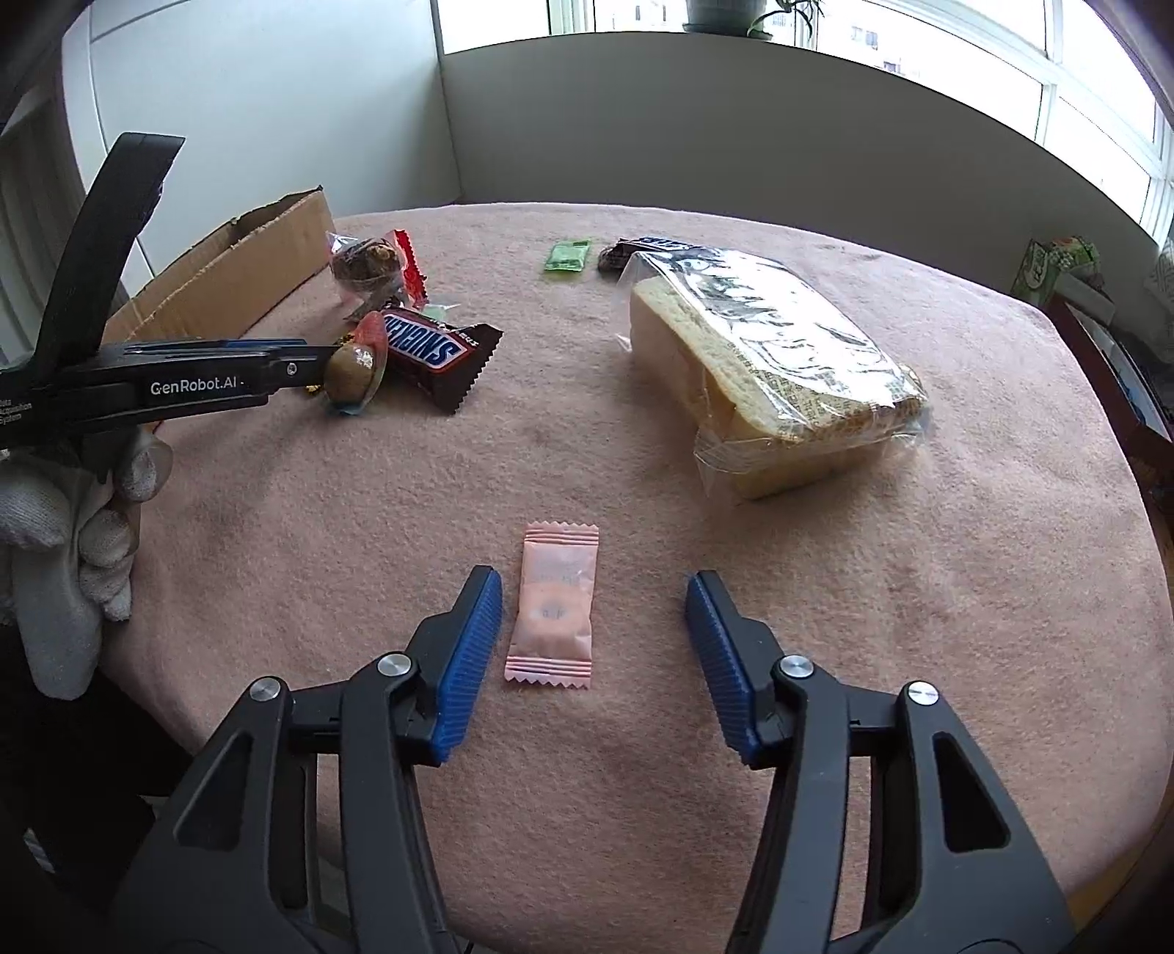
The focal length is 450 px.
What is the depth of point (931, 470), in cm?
14.3
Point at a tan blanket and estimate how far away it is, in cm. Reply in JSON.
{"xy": [927, 548], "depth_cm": 12.2}
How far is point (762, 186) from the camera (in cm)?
60.8
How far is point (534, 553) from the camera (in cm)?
13.2
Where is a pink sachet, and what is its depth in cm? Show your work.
Pixel: (552, 630)
Edges: (519, 600), (590, 607)
Size in the image = √((590 - 519)² + (607 - 600)²) = 71 px
Real size ≈ 2.0 cm
Depth = focal length × real size / size in the image = 450 × 2.0 / 71 = 12.7 cm
